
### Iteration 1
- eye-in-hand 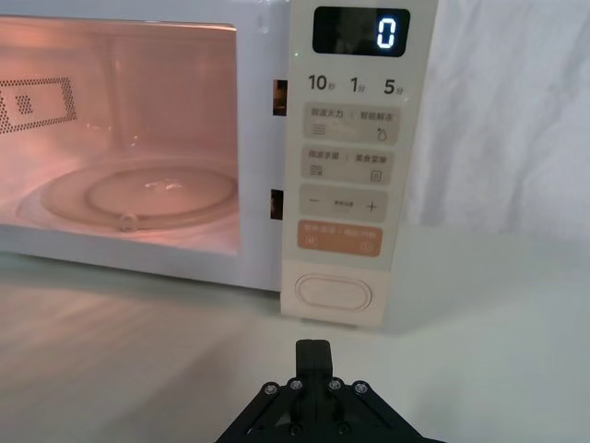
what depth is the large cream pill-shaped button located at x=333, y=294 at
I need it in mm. 275
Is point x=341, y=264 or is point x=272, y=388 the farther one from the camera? point x=341, y=264

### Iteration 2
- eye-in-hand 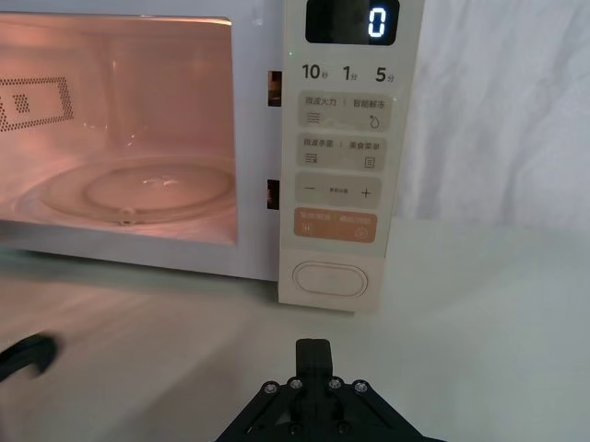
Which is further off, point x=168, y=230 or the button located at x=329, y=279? point x=168, y=230

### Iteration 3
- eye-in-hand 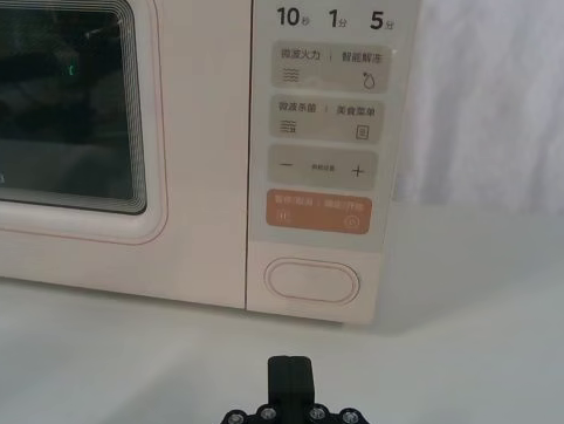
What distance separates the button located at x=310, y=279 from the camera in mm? 280
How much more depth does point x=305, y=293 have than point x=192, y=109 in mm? 38
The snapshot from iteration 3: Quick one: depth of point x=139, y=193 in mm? 276
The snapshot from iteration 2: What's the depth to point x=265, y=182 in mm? 264
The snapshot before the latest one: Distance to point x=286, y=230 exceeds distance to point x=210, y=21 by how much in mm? 47
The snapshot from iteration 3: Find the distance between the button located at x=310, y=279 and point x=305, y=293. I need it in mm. 11
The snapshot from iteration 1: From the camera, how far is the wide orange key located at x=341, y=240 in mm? 256
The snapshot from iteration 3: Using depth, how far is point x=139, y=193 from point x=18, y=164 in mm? 82
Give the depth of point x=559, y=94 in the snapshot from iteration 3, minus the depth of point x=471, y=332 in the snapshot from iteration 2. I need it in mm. 226
